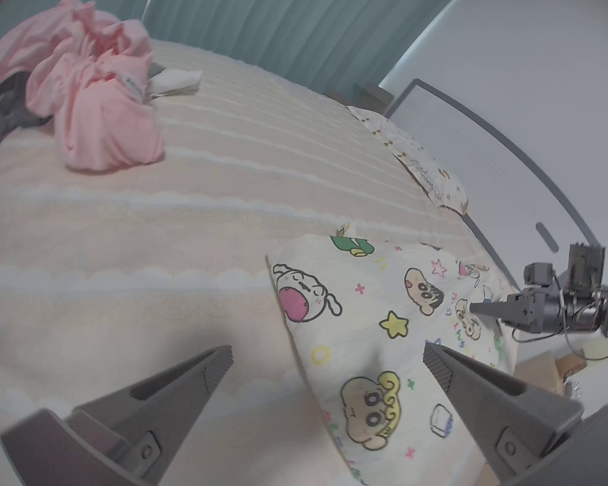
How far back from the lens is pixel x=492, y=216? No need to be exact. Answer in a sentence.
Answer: The camera is 0.72 m from pixel x=492, y=216.
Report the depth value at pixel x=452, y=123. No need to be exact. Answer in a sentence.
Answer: Pixel x=452, y=123 sits about 0.87 m away.
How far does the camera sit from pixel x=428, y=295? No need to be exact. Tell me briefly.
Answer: Around 0.15 m.
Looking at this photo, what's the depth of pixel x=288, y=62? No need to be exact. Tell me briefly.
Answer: Looks like 1.06 m.
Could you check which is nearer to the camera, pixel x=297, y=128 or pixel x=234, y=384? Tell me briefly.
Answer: Pixel x=234, y=384, I think.
